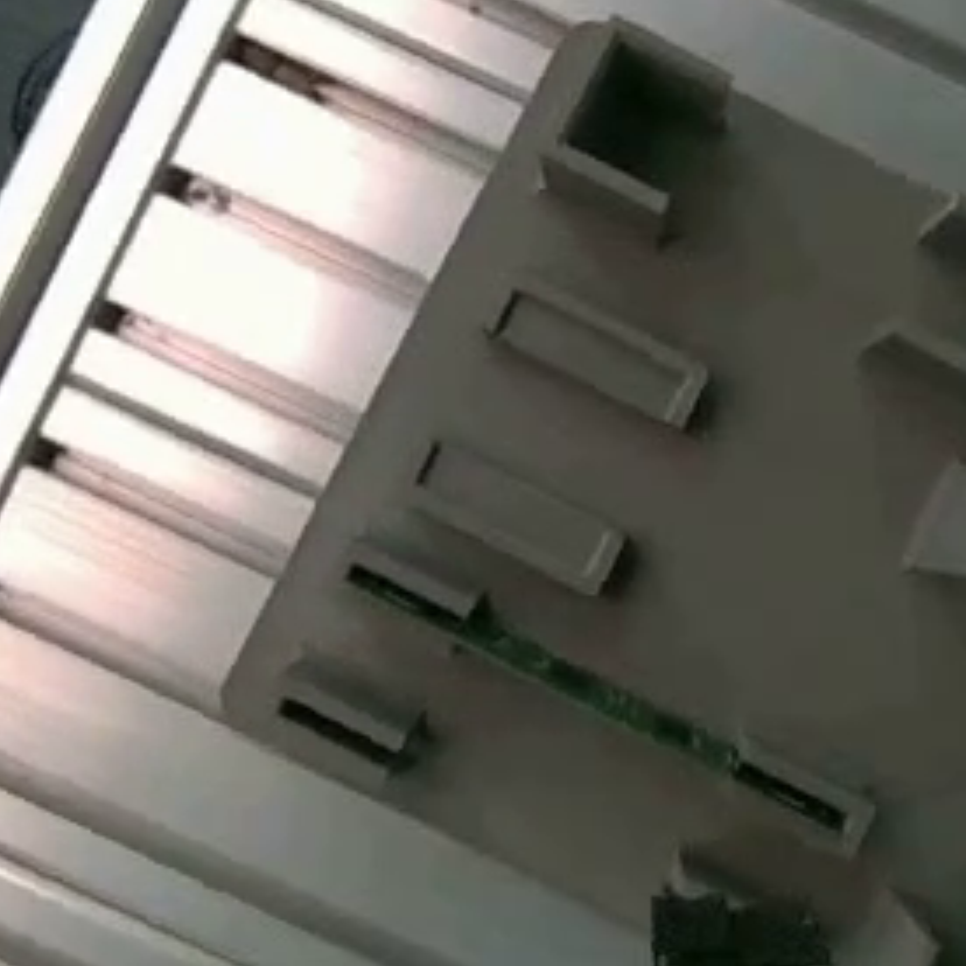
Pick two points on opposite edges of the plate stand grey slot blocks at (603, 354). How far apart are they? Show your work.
Physical size ~ 5.4 cm
Opposite edges: (508, 305), (697, 404)
Size in the image = sqrt((697 - 508)**2 + (404 - 305)**2) = 213 px
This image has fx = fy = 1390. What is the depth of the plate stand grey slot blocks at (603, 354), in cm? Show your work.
Depth = focal length * physical size / size in the image = 1390 * 5.4 / 213 = 35.2 cm
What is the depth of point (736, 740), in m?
0.358
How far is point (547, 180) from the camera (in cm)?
34.8
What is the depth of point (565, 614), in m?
0.359
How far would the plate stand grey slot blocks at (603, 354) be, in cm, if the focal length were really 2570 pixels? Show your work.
Depth = focal length * physical size / size in the image = 2570 * 5.4 / 213 = 65.2 cm
